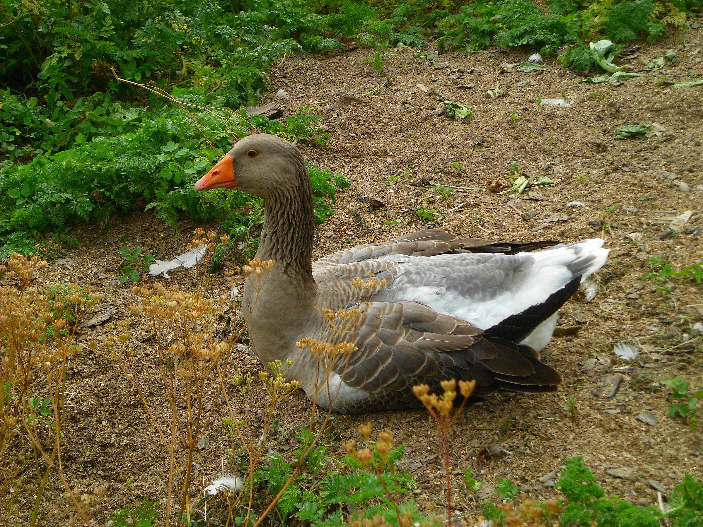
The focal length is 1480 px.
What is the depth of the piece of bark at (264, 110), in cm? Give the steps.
Edges: (247, 115), (281, 109)
Real size ≈ 7.8 cm
Size in pixels = sqrt((281 - 247)^2 + (115 - 109)^2) = 35 px
Depth = focal length * real size / size in pixels = 1480 * 7.8 / 35 = 329.8 cm
